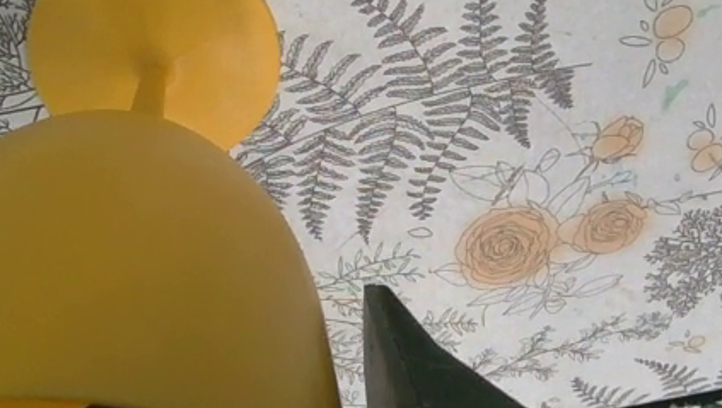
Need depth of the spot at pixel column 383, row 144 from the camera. Estimated at 25.0 cm.
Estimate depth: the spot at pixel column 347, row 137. Around 24.6 cm.
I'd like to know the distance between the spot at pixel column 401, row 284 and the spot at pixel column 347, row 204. Straight line: 4.6 cm.
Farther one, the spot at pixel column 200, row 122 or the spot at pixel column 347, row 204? The spot at pixel column 347, row 204, I'd say.
